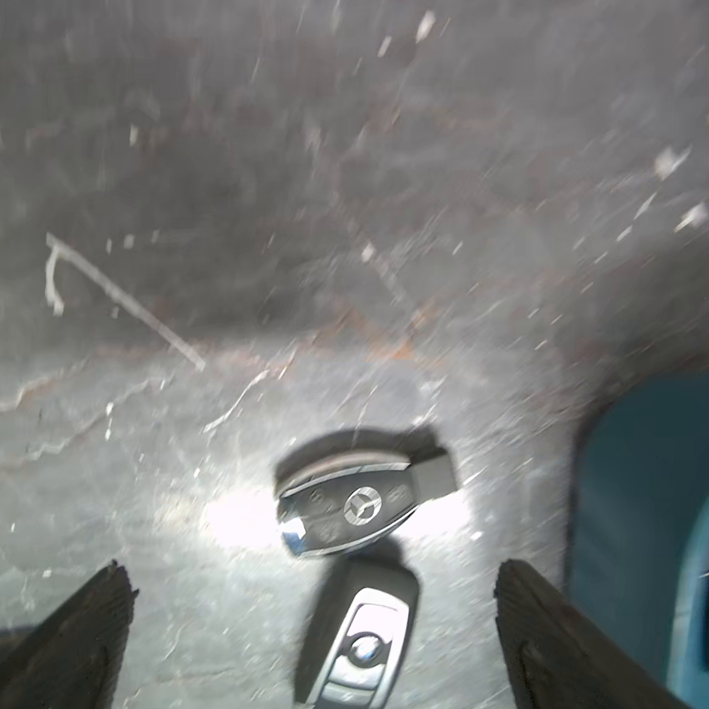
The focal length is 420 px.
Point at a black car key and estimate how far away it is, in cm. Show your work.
Location: (346, 500)
Endpoints: (278, 520), (453, 471)
Span in the image = sqrt((453 - 278)^2 + (520 - 471)^2) = 182 px
Actual span ≈ 7.2 cm
Depth = focal length * actual span / span in the image = 420 * 7.2 / 182 = 16.6 cm
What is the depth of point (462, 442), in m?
0.180
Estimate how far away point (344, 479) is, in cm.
16.1
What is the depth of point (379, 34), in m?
0.152
